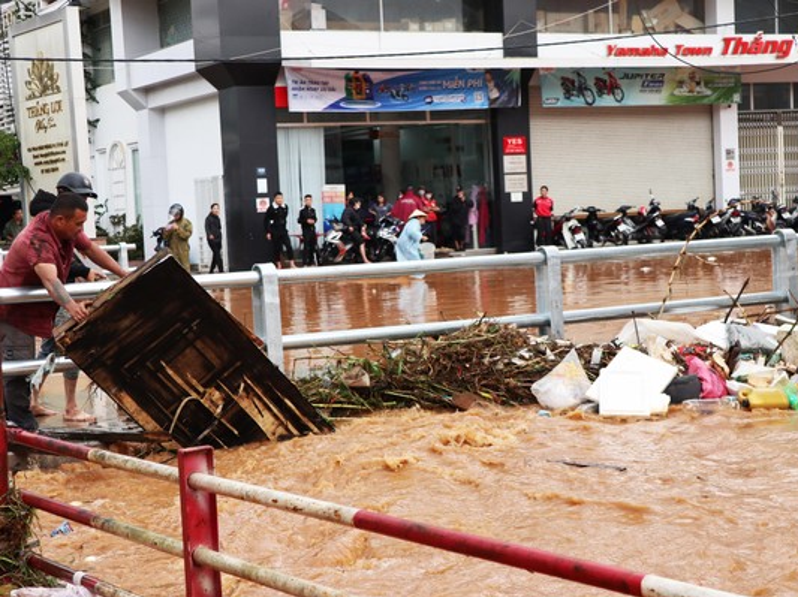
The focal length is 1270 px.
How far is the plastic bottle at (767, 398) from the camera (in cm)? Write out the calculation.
Edges: (737, 398), (788, 398)
Physical size ≈ 34.3 cm
Size in the image = 788 - 737 = 51 px
Depth = focal length × physical size / size in the image = 1270 × 34.3 / 51 = 854.1 cm
